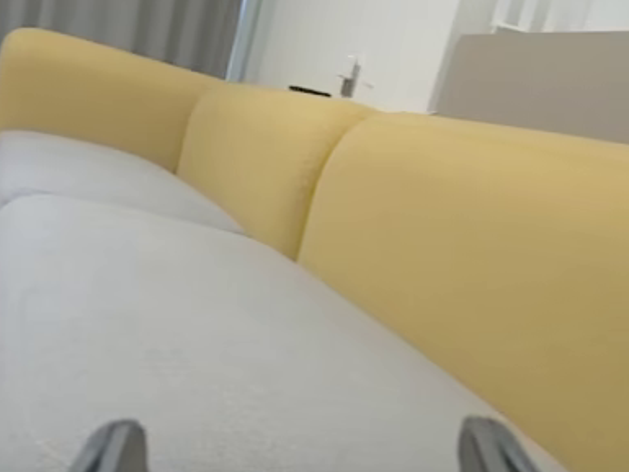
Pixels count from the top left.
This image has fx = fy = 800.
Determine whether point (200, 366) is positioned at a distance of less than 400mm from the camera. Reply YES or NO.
NO

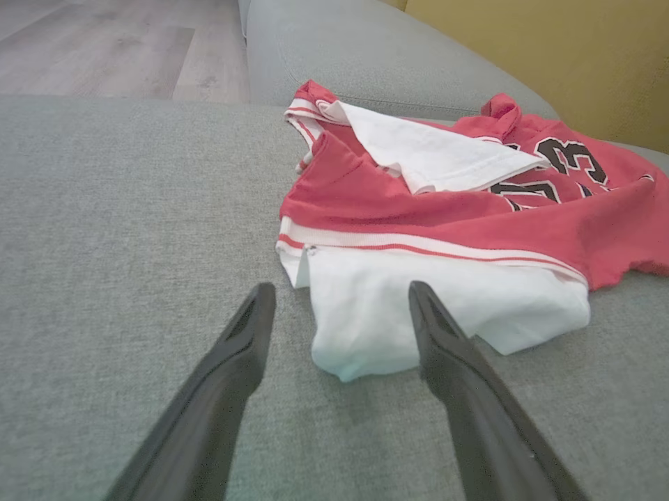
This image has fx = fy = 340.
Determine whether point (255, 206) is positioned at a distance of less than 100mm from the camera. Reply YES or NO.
NO

